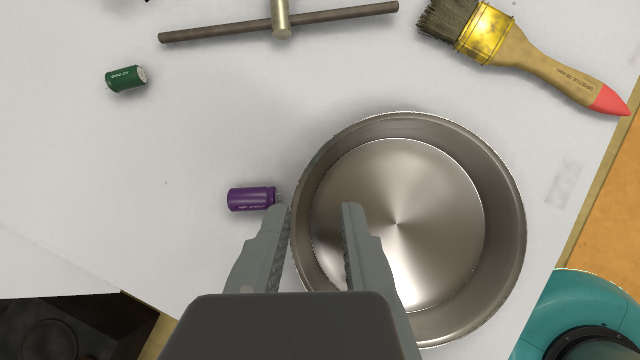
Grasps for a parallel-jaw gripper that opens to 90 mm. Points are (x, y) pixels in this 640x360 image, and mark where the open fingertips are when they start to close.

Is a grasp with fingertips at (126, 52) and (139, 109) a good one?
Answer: Yes

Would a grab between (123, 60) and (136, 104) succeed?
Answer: Yes

